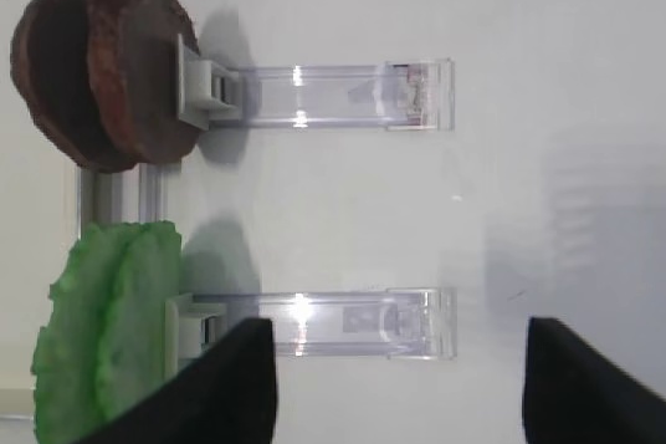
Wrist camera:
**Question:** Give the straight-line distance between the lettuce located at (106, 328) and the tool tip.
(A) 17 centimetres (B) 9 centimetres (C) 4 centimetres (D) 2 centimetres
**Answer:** A

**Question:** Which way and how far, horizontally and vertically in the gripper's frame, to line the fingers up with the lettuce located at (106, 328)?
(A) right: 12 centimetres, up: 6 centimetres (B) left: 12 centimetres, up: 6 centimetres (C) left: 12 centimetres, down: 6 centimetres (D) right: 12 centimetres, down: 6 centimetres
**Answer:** C

